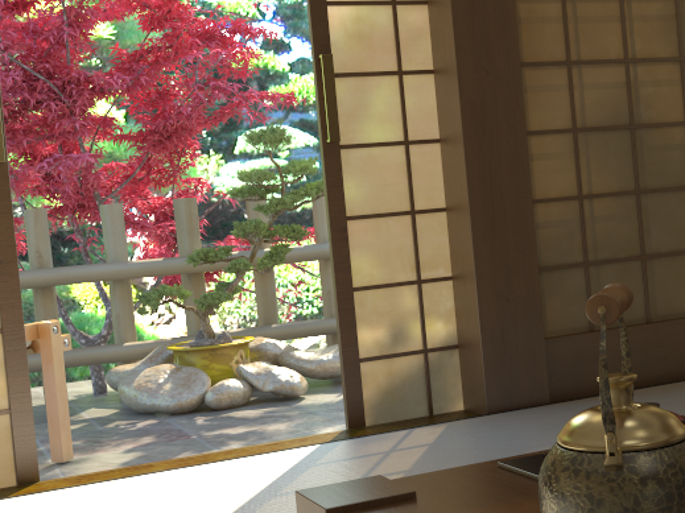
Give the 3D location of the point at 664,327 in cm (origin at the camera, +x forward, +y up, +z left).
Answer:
(436, -27, -122)

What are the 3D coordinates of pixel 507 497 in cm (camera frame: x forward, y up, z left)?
(153, -32, -22)

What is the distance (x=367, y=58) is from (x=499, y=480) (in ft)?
8.84

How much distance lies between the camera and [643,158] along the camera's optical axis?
439cm

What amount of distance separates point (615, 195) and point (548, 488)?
338 cm

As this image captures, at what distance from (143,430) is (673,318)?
2286 millimetres

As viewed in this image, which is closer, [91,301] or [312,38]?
[312,38]

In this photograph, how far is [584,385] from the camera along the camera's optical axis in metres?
4.24

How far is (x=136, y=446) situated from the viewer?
15.6 ft

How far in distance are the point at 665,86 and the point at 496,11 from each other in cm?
81

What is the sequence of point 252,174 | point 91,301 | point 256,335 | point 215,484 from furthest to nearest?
point 91,301, point 256,335, point 252,174, point 215,484

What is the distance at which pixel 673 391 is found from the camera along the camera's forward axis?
4.12 metres

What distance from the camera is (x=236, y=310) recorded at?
10332 mm

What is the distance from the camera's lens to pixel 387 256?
13.6 ft

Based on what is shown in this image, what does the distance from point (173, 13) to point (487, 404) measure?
420 cm

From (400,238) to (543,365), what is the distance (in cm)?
68

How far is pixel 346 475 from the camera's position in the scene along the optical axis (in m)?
3.31

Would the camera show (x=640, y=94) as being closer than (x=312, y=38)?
No

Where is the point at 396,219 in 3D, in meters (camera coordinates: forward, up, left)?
(4.16, 0.13, -0.19)

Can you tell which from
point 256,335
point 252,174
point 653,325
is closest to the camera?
point 653,325

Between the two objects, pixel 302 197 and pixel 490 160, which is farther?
pixel 302 197

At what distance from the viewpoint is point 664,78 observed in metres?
4.42

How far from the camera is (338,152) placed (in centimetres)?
407
